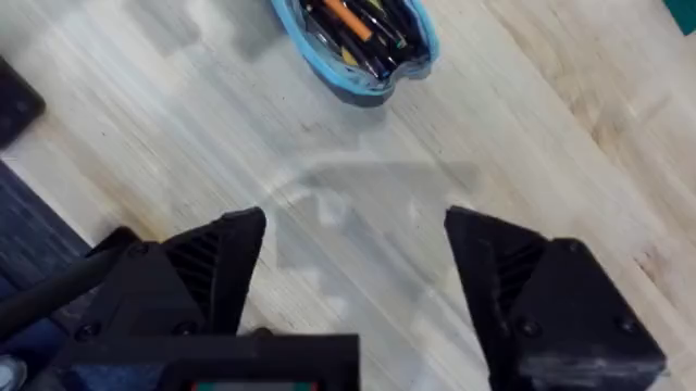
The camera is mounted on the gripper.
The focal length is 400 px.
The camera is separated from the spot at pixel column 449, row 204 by 41 centimetres.
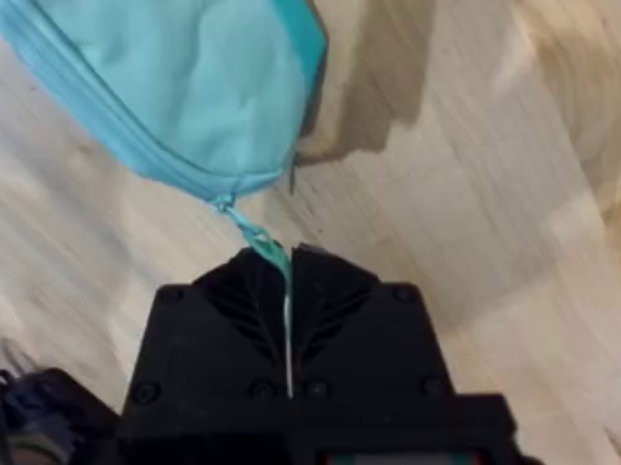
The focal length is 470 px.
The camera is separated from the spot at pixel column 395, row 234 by 26 centimetres.
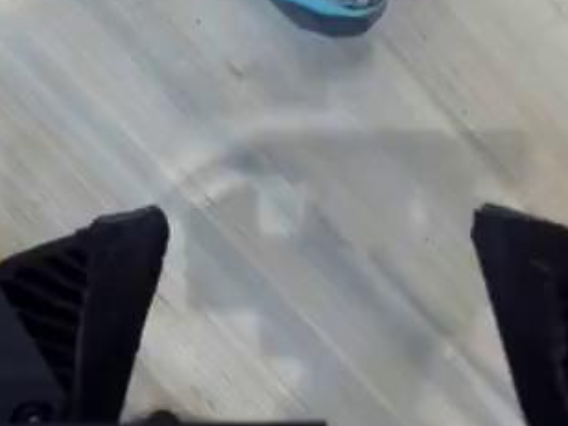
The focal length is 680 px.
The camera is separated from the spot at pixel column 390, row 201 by 40 centimetres.
